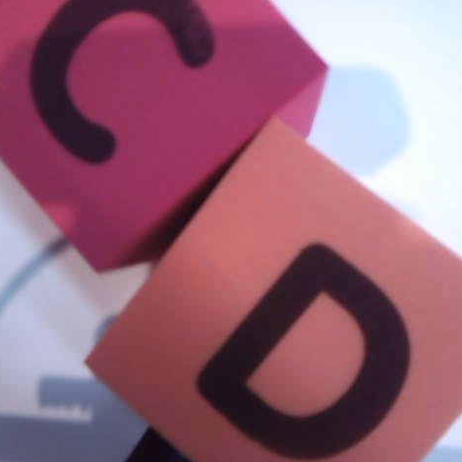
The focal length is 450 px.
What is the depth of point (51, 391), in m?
0.13
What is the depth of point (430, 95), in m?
0.12
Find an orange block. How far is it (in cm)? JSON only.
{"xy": [304, 327], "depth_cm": 6.8}
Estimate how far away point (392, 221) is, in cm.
6.6
